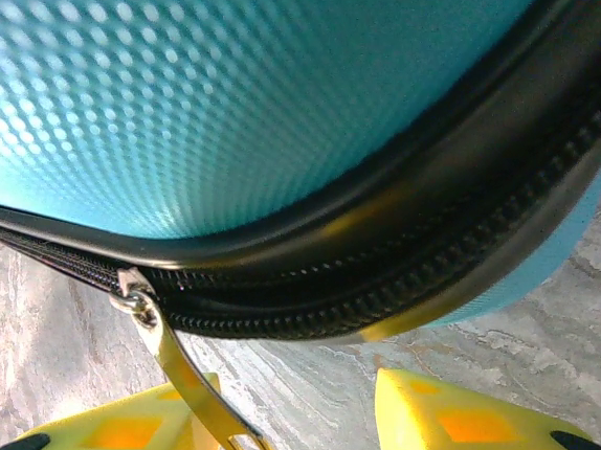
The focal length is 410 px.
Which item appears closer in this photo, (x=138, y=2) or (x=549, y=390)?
(x=138, y=2)

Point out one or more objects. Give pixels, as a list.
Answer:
- shell (220, 87)

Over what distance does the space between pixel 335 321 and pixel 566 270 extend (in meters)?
0.097

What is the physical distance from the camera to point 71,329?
0.317 m

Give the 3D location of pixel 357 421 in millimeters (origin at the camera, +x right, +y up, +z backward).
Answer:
(21, -74, -152)

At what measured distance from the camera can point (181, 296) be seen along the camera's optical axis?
0.214ft

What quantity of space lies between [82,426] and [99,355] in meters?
0.246

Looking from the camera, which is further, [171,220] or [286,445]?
[286,445]

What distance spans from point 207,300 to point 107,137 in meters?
0.031

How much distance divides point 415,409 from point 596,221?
3.63 inches

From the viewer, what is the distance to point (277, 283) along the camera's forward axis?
0.063m

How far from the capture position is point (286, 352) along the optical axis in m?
0.181

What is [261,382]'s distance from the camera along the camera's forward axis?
0.608 ft

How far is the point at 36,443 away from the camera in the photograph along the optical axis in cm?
6.0

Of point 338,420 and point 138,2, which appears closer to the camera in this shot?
point 138,2

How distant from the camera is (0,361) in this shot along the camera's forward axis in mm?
396

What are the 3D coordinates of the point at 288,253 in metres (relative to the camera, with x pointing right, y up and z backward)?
(-0.002, -0.004, -0.058)

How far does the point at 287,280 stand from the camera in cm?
6.3
